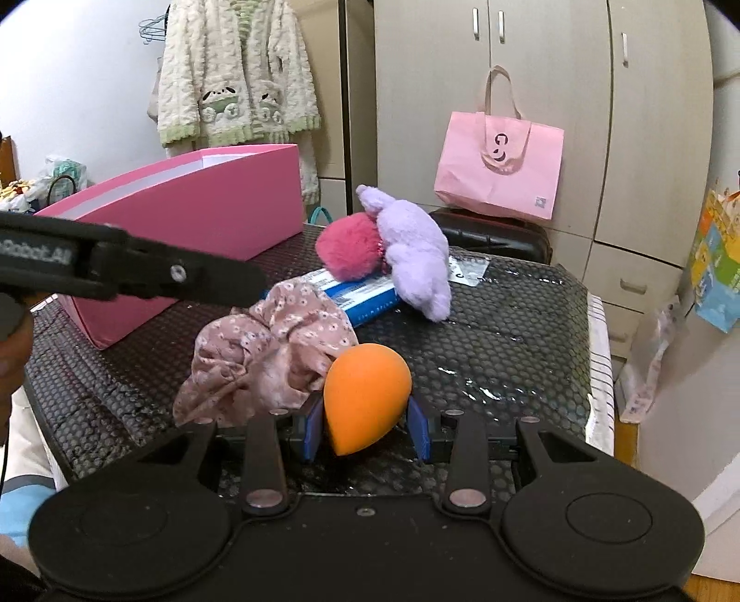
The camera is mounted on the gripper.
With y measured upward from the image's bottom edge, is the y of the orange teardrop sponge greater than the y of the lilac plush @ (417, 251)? No
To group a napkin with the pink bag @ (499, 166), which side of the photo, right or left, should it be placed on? Right
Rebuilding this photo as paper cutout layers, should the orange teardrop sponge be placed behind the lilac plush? No
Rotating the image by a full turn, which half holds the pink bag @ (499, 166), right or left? Right
